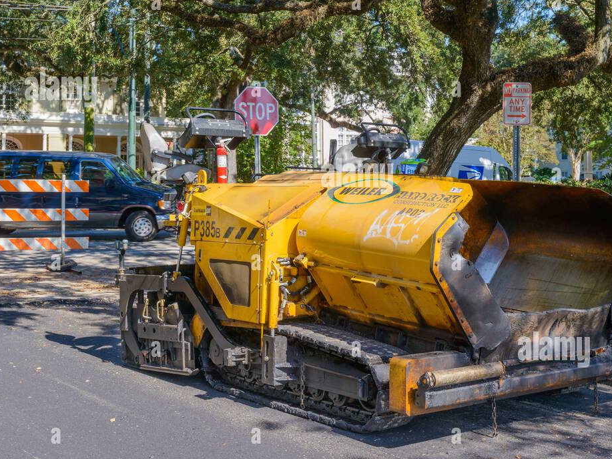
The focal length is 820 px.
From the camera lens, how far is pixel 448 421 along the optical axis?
6.26 meters

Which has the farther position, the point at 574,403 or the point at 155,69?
the point at 155,69

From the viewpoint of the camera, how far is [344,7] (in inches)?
548

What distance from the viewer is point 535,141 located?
5450 centimetres

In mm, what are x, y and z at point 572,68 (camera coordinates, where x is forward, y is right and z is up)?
(13043, 4313, 2612)

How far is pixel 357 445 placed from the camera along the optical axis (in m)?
5.66

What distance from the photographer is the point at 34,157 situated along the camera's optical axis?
20.5m

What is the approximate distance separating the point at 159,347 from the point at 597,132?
22.8 meters

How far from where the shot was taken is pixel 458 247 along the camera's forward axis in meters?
5.34

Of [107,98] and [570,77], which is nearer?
[570,77]

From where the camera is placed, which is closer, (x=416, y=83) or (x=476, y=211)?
(x=476, y=211)

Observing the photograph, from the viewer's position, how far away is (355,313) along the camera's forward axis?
6.38m

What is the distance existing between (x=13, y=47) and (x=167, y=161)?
2464 cm

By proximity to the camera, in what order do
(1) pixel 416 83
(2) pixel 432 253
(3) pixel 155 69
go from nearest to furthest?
(2) pixel 432 253 < (1) pixel 416 83 < (3) pixel 155 69

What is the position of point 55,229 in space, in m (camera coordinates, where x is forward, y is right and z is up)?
(20.79, -6.18, 0.00)

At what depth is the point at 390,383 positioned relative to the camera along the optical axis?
17.5 ft

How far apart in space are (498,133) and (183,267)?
151ft

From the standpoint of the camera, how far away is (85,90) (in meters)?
31.0

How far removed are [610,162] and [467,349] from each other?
53063 millimetres

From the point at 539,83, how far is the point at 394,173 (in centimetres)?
729

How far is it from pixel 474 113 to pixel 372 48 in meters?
7.95

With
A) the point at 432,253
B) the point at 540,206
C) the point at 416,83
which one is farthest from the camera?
the point at 416,83

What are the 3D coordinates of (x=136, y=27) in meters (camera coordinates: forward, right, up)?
(18.61, -3.79, 4.53)
